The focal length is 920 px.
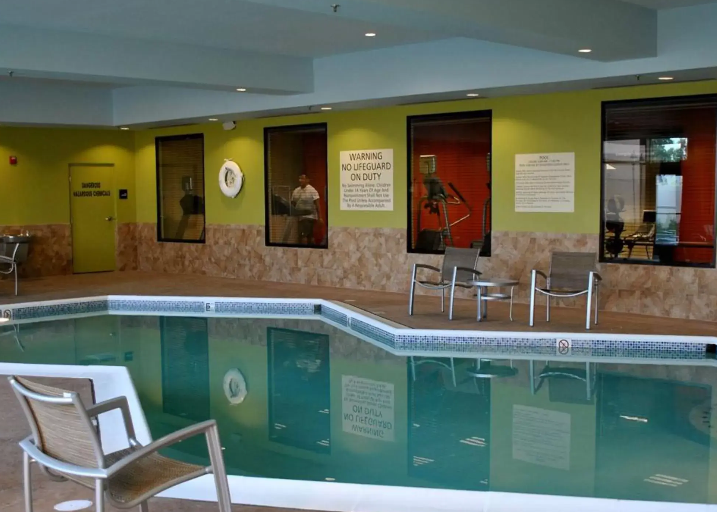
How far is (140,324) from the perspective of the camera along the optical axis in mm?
11096

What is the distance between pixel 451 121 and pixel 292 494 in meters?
8.61

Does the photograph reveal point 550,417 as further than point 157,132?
No

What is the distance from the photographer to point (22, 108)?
14301 millimetres

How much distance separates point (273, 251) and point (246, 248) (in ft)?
2.27

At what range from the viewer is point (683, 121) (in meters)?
9.82

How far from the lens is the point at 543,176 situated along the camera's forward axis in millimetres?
10940

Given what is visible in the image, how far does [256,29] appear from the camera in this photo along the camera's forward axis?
9850 millimetres

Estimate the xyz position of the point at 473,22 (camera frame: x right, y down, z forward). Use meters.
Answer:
(0.89, -1.81, 7.19)

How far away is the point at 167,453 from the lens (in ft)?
19.0

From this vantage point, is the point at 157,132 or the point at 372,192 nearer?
the point at 372,192

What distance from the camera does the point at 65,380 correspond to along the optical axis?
6487 mm

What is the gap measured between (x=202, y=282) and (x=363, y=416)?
27.0ft

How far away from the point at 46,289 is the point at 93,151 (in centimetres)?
384

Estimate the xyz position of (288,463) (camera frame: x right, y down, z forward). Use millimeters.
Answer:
(-414, 1233, 5481)

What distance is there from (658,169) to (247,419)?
5.74 m

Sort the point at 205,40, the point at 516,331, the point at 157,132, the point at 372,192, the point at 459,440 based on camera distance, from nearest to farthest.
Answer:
the point at 459,440, the point at 516,331, the point at 205,40, the point at 372,192, the point at 157,132

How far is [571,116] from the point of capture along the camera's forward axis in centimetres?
1068

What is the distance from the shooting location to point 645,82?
985 centimetres

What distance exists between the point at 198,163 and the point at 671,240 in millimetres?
8641

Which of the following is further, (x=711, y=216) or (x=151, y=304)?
(x=151, y=304)

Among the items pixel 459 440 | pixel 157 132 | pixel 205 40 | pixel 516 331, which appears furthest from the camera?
pixel 157 132

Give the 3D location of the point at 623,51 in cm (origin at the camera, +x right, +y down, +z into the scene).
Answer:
(249, -192, 865)
